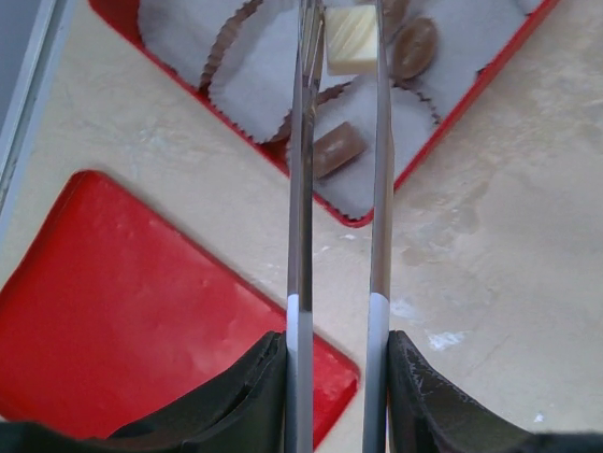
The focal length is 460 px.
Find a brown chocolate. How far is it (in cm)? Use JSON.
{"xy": [418, 37], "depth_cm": 27.2}
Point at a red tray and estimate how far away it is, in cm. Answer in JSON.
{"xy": [124, 316], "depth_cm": 33.5}
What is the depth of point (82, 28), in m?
0.312
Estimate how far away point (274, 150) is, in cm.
30.2
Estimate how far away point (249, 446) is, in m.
0.089
